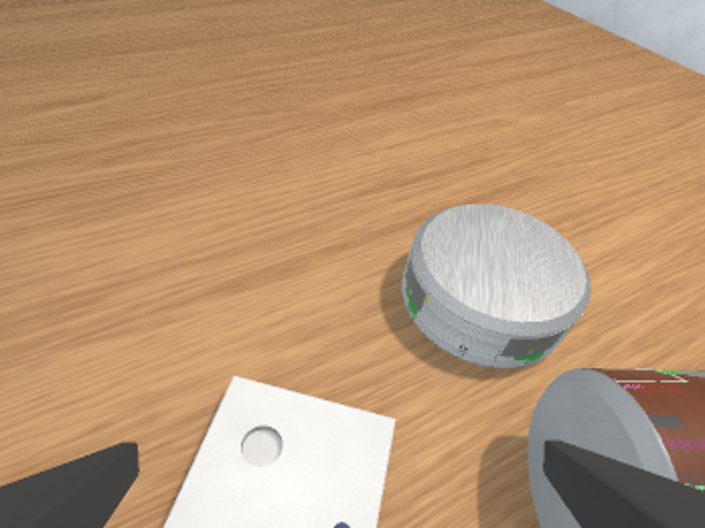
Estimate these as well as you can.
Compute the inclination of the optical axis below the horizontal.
47°
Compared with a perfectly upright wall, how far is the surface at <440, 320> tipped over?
0°
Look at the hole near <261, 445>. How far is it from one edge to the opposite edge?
0.016 meters
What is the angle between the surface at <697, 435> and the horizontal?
3°
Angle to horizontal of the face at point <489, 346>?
90°
